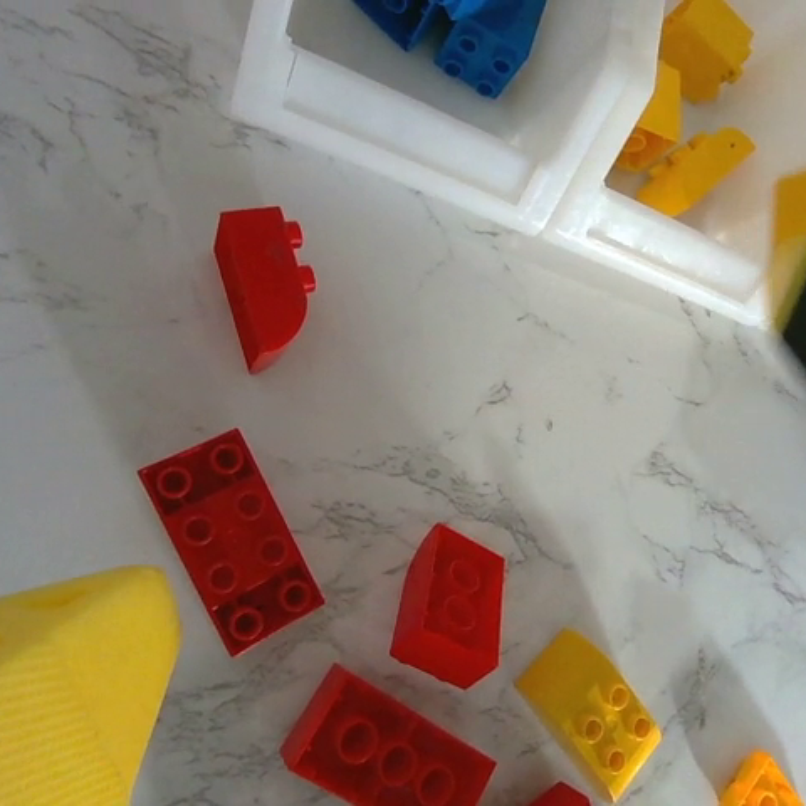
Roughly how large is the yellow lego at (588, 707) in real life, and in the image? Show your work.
Real span ≈ 5.8 cm
Endpoints: (544, 650), (638, 771)
Span in the image = √((638 - 544)² + (771 - 650)²) = 153 px
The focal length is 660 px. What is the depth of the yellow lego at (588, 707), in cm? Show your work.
Distance = focal length · real span / span in the image = 660 · 5.8 / 153 = 25.0 cm
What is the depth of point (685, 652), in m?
0.297
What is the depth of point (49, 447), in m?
0.201
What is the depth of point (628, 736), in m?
0.253
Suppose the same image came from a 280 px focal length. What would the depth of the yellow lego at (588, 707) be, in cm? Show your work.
Distance = focal length · real span / span in the image = 280 · 5.8 / 153 = 10.6 cm
